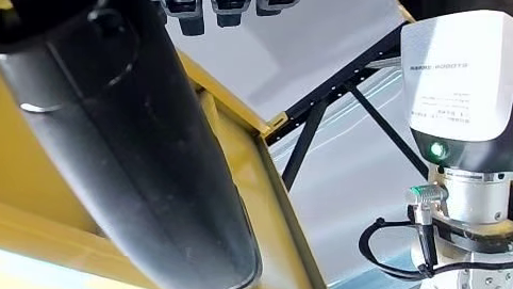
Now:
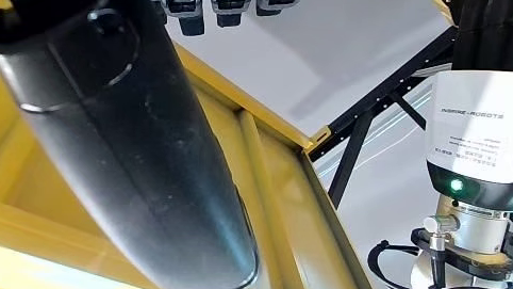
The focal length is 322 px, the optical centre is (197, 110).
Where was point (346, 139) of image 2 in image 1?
[301, 125]
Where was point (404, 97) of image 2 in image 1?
[358, 87]
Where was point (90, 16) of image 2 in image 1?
on the gripper
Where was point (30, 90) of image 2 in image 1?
on the gripper
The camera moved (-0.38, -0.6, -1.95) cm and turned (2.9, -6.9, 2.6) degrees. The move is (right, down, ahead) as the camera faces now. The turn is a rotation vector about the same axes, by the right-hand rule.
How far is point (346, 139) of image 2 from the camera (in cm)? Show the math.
Same point in image 1: (301, 125)
Lens distortion: small
Without the rotation = (301, 125) rotated by (-2.9, 6.9, -2.6) degrees = (347, 137)
Disparity in y = 137 - 139 = -2 px, too small to triangulate
Depth by eye ≈ 74.7 cm
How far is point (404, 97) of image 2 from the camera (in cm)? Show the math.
Same point in image 1: (358, 87)
Lens distortion: small
Without the rotation = (358, 87) rotated by (-2.9, 6.9, -2.6) degrees = (408, 94)
Disparity in x = 408 - 404 = 4 px, too small to triangulate
Depth by eye ≈ 70.5 cm
